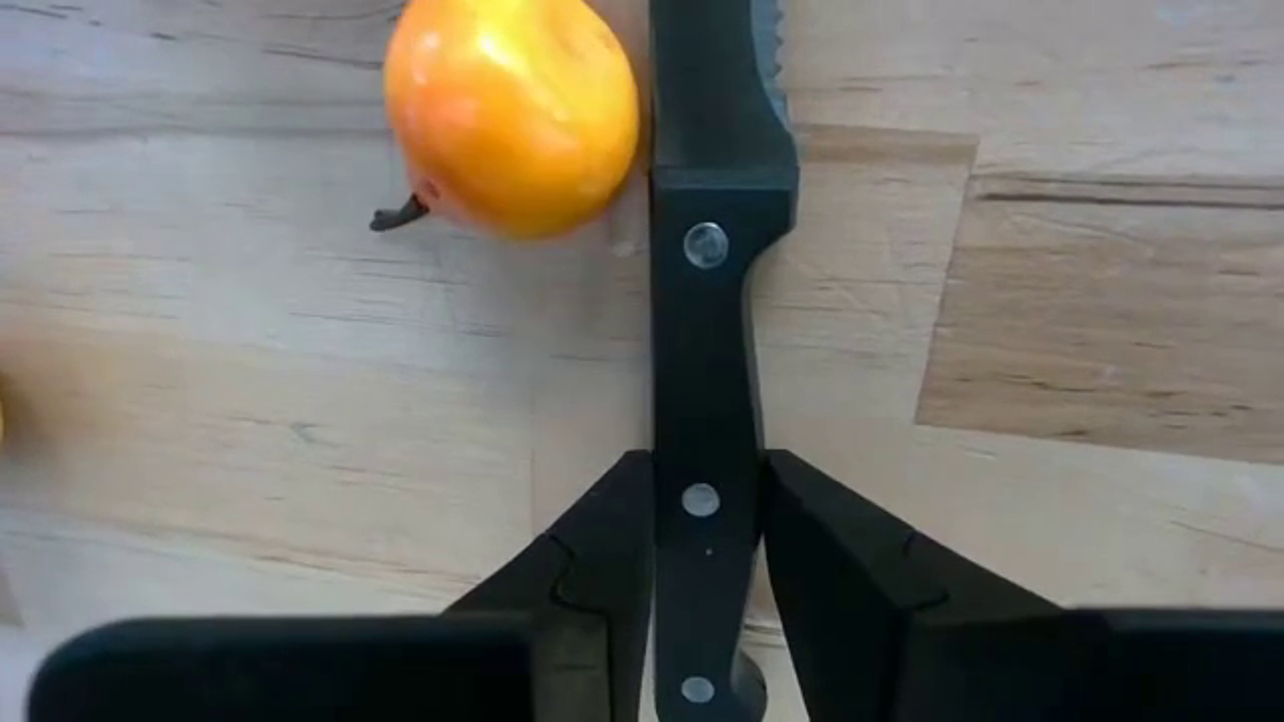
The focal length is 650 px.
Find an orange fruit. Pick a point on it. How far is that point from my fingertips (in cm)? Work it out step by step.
Where the fingertips would meet: pixel (718, 471), depth ≈ 10.9 cm
Orange fruit: pixel (510, 89), depth ≈ 6.7 cm
Forward = object depth - fingertip depth = 6.7 - 10.9 = -4.2 cm
Right of the fingertips ≈ -2.6 cm
Down from the fingertips ≈ -4.7 cm
Distance = √(forward² + right² + down²) = √((-4.2)² + (-2.6)² + (-4.7)²) = 6.8 cm
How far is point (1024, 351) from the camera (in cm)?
9.5
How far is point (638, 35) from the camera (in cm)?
8.7
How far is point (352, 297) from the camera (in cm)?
10.9
